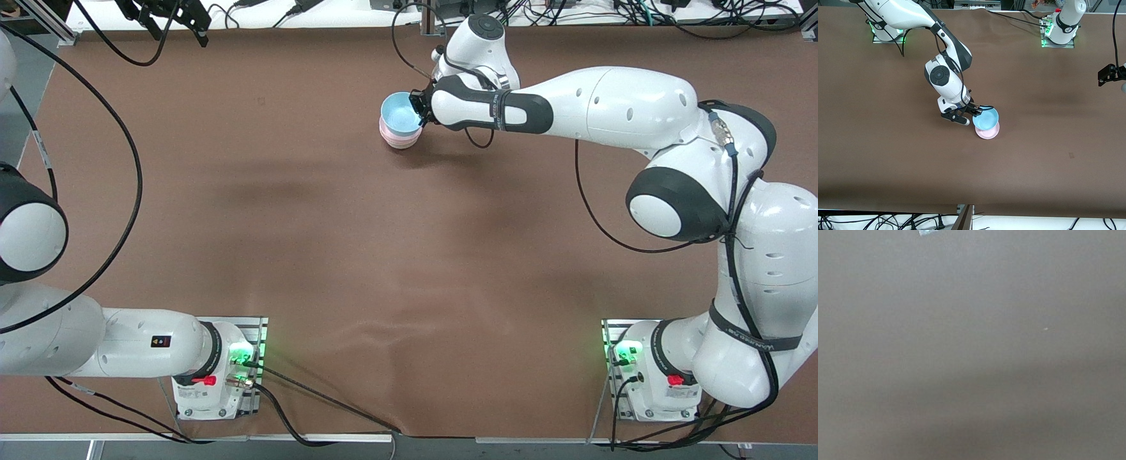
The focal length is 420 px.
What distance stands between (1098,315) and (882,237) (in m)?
0.298

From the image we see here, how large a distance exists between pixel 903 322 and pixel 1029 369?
0.180 meters

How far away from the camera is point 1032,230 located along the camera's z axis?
537 millimetres

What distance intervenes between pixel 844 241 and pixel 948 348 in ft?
0.641

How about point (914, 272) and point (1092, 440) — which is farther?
point (1092, 440)

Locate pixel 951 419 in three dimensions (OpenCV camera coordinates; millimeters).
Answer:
(-28, 104, 576)

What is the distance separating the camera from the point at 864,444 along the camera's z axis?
582 mm

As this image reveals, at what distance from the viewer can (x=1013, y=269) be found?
1.785 feet

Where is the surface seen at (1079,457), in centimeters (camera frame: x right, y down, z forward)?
(14.9, 15.7, 58.3)

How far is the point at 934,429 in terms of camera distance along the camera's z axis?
0.578 m

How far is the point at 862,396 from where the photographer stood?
1.872 feet

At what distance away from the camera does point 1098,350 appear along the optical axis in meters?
0.560

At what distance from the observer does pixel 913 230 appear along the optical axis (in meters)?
0.536

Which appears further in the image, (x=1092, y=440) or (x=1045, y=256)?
(x=1092, y=440)

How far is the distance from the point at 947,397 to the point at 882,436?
0.362ft

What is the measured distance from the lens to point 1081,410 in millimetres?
573

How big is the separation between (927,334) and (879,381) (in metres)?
0.092

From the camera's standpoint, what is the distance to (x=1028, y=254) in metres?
0.541

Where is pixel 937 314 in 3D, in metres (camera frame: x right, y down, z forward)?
(-0.047, -0.040, 0.553)

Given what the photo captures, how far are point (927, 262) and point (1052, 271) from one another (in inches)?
6.36
